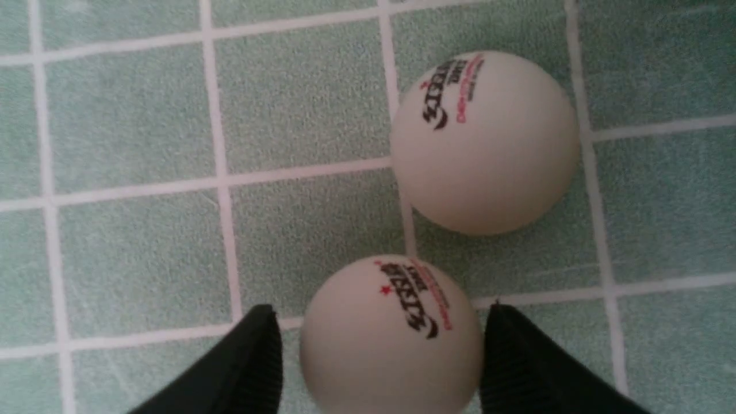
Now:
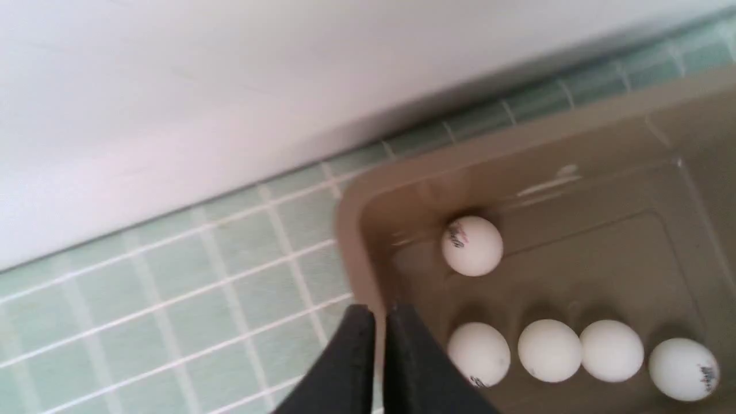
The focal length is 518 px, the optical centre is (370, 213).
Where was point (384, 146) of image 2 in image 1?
out of view
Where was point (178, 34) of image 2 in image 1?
out of view
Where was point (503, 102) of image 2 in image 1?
out of view
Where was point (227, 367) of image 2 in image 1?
out of view
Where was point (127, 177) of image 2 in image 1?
out of view
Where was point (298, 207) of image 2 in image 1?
out of view
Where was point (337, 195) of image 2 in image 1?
out of view
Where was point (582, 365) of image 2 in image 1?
out of view
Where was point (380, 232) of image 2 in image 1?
out of view
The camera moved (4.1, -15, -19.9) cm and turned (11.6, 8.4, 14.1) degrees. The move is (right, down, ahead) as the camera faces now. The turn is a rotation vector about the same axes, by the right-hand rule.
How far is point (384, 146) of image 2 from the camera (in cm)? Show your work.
Match in image 1: out of view, so can't triangulate
Depth by eye ≈ 37.8 cm
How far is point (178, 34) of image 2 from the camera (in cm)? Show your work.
Match in image 1: out of view, so can't triangulate
Depth by eye ≈ 18.0 cm
